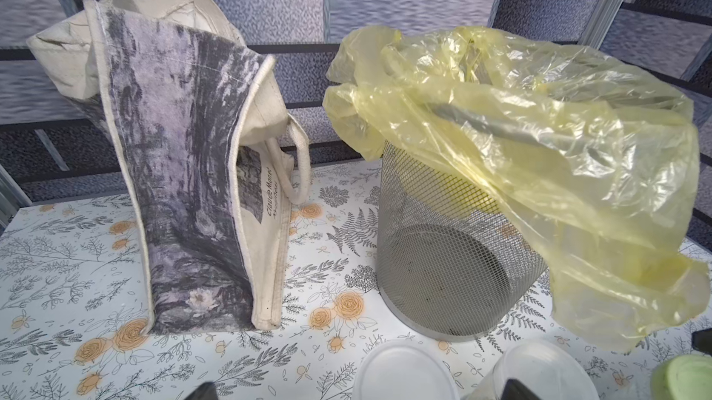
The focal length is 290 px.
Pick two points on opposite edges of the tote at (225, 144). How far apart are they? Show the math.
Real size ≈ 17.1 cm
Endpoints: (126, 185), (292, 118)
Size in the image = √((292 - 126)² + (185 - 118)²) = 179 px
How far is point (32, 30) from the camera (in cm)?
38.5
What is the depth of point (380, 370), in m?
0.155
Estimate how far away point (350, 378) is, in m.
0.324
